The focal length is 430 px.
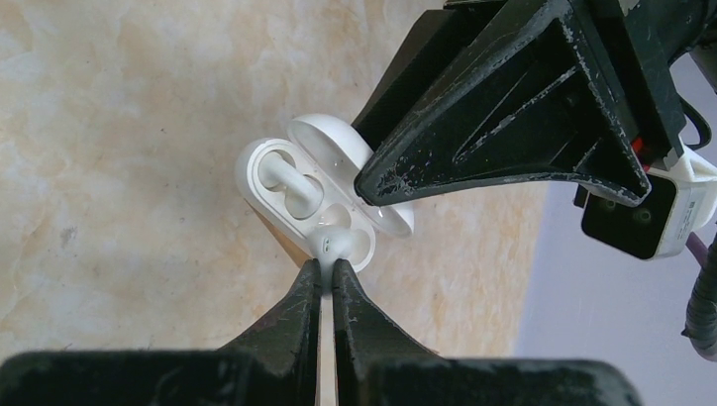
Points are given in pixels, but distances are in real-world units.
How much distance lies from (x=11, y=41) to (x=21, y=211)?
77 mm

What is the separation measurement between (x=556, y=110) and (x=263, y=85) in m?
0.190

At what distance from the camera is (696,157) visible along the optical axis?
0.181m

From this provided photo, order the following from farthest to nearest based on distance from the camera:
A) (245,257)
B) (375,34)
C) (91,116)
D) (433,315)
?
(433,315)
(375,34)
(245,257)
(91,116)

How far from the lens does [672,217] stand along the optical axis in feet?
0.640

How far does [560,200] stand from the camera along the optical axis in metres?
0.696

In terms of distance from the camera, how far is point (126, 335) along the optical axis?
231 millimetres

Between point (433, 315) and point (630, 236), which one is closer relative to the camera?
point (630, 236)

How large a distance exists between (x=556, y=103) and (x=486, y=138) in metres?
0.032

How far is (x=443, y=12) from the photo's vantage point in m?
0.170

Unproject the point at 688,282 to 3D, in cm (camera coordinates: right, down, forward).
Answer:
(43.0, 10.4, 56.7)

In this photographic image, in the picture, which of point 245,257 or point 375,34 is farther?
point 375,34

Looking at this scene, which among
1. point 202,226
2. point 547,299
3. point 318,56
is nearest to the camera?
point 202,226

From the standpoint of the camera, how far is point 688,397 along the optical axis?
0.536 m

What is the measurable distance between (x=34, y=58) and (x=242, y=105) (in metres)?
0.112

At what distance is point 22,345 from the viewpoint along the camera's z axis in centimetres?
19.5

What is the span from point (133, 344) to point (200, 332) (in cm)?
4.1

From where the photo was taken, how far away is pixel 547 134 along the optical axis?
0.162 m

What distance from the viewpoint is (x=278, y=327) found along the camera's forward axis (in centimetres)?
8.8

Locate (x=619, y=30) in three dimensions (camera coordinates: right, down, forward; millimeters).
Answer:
(81, -54, 137)

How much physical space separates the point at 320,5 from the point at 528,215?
1.517ft

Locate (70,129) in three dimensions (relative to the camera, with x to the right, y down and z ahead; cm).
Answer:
(-14.2, -3.6, 20.4)
